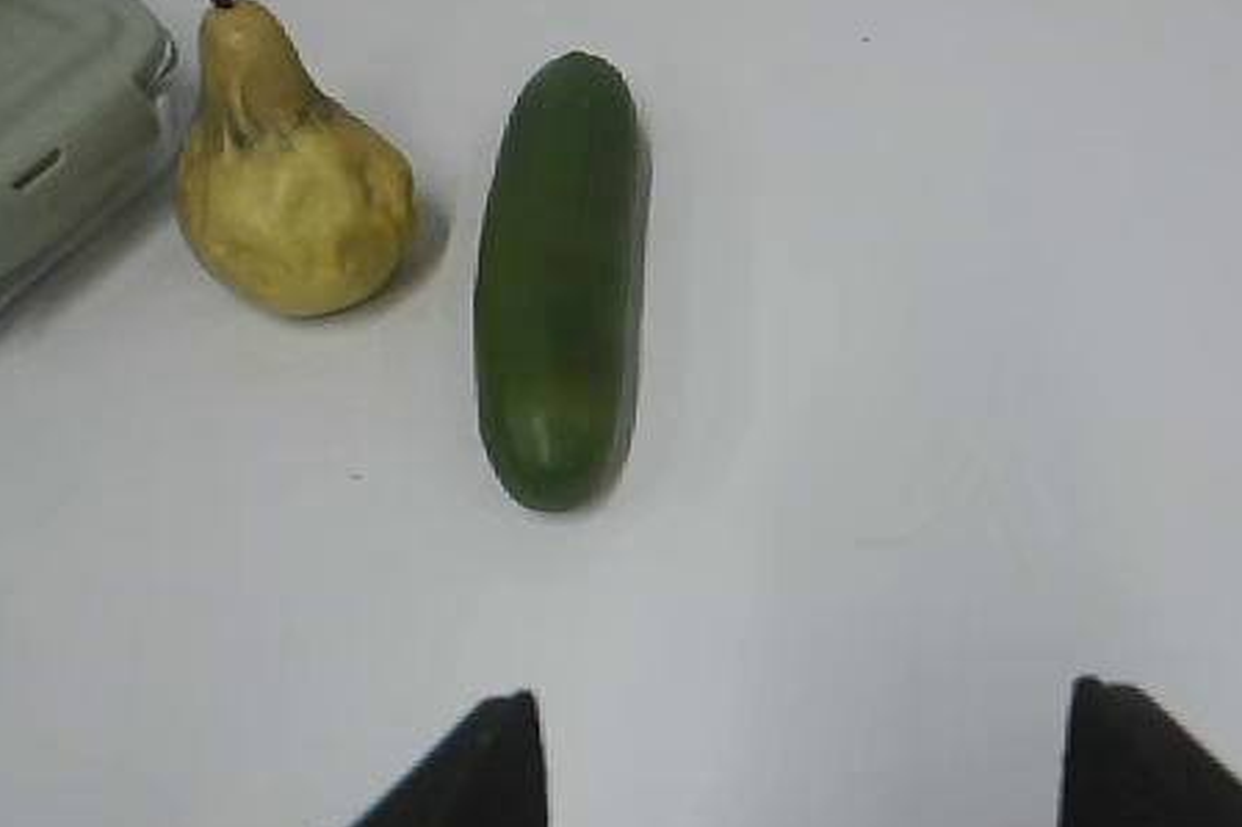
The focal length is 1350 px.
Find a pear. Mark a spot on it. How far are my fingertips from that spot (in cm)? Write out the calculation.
Where the fingertips would meet: at (803, 784), depth: about 12.1 cm
Pear: at (286, 181), depth: about 38.6 cm
Ahead = object depth - fingertip depth = 38.6 - 12.1 = 26.5 cm
Right of the fingertips: about -14.9 cm
Down from the fingertips: about -11.6 cm
Straight-line distance = sqrt(ahead^2 + right^2 + down^2) = sqrt(26.5^2 + (-14.9)^2 + (-11.6)^2) = 32.5 cm
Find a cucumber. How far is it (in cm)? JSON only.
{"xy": [560, 277], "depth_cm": 38.9}
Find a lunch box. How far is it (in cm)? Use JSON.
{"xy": [23, 123], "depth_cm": 39.8}
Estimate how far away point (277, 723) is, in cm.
35.2
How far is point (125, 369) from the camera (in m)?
0.42
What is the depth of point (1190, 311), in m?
0.44
